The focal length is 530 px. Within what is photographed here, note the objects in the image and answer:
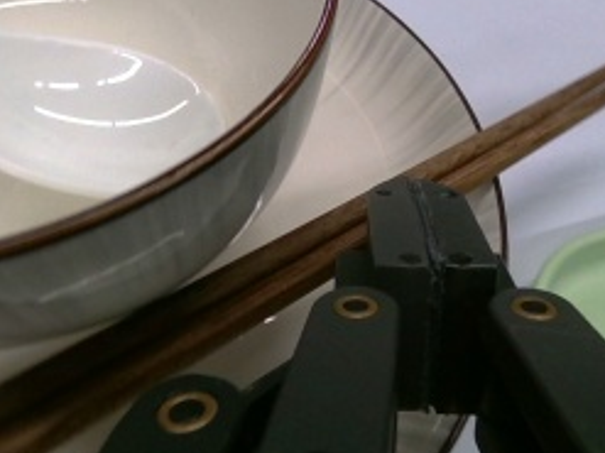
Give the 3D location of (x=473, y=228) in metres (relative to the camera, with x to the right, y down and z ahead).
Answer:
(0.029, 0.000, 0.087)

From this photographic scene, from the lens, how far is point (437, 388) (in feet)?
0.27

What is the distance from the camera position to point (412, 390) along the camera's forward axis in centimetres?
8.1

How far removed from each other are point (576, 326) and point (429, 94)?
0.291ft

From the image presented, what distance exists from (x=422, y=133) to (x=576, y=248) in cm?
5.1

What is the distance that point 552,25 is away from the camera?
0.651 ft

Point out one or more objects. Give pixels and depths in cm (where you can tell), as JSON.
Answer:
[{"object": "white spoon", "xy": [23, 106]}, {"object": "cream bowl", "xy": [86, 273]}, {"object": "matching plate", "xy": [395, 82], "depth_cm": 14.6}]

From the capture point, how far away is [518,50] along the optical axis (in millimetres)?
190

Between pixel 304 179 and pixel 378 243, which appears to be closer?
pixel 378 243

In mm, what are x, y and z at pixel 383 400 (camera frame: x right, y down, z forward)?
(9, 18, 56)

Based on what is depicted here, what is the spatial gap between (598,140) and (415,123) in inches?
2.97

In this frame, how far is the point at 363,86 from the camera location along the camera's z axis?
0.500ft

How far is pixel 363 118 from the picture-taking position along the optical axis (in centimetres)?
15.3

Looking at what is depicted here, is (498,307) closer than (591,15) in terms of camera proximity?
Yes

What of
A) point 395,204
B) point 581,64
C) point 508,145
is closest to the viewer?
point 395,204

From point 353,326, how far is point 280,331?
5.1cm

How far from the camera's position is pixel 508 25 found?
0.20 meters

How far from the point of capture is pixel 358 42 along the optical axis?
0.15 metres
